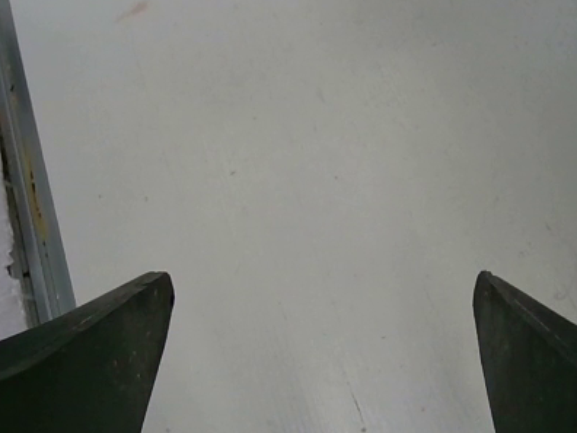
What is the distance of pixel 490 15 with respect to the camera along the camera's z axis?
0.365 metres

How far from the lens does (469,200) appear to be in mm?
335

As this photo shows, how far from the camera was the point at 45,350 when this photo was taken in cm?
9.6

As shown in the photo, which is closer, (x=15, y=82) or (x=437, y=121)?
(x=437, y=121)

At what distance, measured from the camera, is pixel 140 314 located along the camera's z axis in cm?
13.2

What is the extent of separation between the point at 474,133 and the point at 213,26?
0.212 metres

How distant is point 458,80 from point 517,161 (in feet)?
0.219

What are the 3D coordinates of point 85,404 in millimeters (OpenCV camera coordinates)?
(-36, 34, 106)

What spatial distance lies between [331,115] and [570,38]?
159 millimetres

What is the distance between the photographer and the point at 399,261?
338mm

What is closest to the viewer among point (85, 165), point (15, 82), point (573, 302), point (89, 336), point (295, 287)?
point (89, 336)

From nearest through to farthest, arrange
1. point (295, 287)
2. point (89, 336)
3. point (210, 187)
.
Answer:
point (89, 336), point (295, 287), point (210, 187)

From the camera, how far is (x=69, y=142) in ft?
1.466

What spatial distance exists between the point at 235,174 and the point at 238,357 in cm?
12.2

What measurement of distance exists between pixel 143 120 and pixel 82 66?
0.081 meters

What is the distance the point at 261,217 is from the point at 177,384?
117 millimetres

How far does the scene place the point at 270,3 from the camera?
0.425 metres

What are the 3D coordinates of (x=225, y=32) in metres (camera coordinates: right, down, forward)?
(-0.046, -0.135, 0.430)

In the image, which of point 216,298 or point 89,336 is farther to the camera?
point 216,298

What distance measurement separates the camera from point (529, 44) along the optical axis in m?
0.351

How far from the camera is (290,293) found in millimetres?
355

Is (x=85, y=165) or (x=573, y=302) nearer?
(x=573, y=302)

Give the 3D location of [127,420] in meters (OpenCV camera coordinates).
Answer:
(-0.034, 0.044, 0.125)
